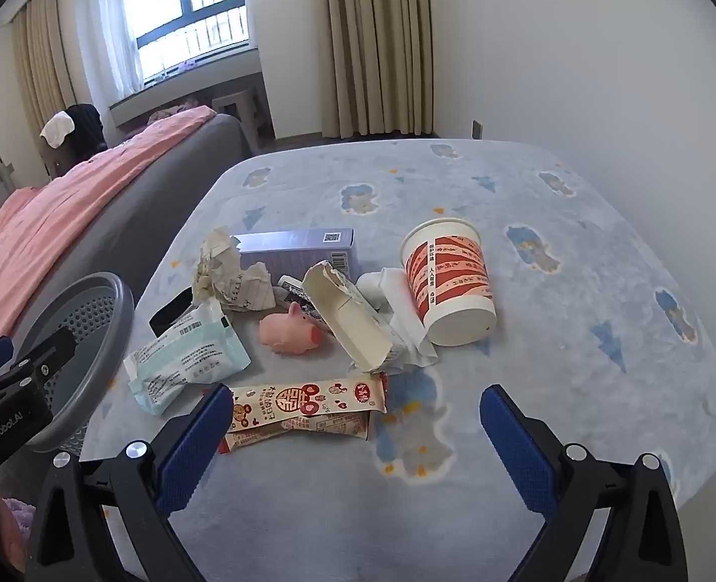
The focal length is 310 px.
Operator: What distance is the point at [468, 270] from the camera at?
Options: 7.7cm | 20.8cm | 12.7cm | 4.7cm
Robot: 20.8cm
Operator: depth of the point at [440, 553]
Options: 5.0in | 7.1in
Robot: 5.0in
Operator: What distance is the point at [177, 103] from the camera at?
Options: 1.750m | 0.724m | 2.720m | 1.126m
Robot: 1.750m
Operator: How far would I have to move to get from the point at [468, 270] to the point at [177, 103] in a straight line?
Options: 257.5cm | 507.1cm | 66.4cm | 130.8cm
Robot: 257.5cm
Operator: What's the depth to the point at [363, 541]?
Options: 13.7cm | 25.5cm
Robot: 13.7cm
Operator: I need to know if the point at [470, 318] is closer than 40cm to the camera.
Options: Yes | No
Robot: Yes
